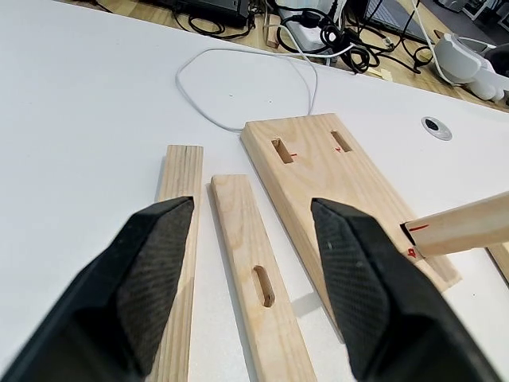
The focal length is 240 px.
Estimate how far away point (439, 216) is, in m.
0.214
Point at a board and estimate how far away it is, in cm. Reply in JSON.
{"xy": [276, 342], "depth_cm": 16.5}
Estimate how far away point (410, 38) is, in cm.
63.9
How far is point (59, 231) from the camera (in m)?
0.182
